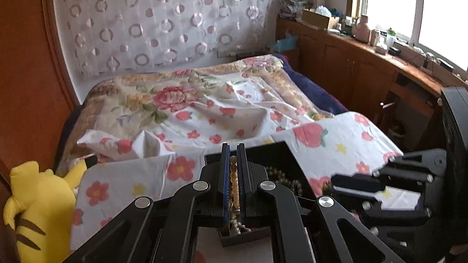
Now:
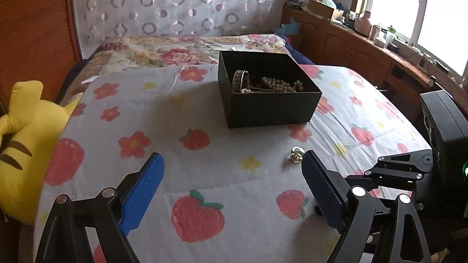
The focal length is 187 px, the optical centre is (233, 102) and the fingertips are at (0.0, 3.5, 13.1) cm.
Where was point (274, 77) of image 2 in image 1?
[272, 165]
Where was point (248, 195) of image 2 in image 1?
out of view
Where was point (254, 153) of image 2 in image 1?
out of view
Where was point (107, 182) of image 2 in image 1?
out of view
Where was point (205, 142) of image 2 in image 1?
out of view
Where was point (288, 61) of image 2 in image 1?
[285, 154]
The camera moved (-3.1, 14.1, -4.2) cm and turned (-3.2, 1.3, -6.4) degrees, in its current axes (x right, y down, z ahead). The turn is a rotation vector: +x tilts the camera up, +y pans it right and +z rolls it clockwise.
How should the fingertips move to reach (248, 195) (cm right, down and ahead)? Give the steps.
Match in image 1: out of view, so can't triangulate
Estimated depth: about 17.1 cm
Right of the camera: about 1.5 cm
Down from the camera: about 9.3 cm
Offset = (right, down, depth) - fingertips = (1.5, 9.3, 17.1) - (0.0, 3.5, 13.1) = (1.5, 5.8, 4.0) cm
Between the fingers? no
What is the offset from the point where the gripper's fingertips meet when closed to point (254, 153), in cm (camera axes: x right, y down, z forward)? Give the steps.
Match in image 1: out of view, so can't triangulate
Estimated depth: about 21.6 cm
Right of the camera: about 2.5 cm
Down from the camera: about 6.1 cm
Offset = (right, down, depth) - fingertips = (2.5, 6.1, 21.6) - (0.0, 3.5, 13.1) = (2.5, 2.6, 8.5) cm
Between the fingers? no
